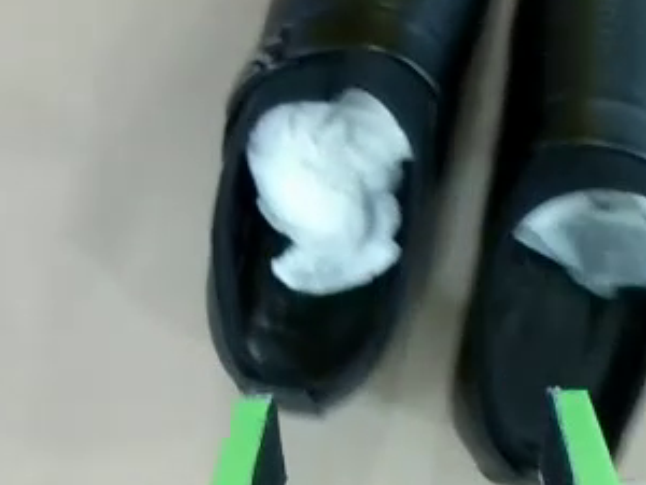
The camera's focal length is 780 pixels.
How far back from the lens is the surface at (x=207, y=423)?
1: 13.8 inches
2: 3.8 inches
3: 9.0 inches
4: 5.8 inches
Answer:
1
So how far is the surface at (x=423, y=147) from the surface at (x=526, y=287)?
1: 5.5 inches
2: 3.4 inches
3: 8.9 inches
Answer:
2
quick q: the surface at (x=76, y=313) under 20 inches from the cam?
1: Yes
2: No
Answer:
1
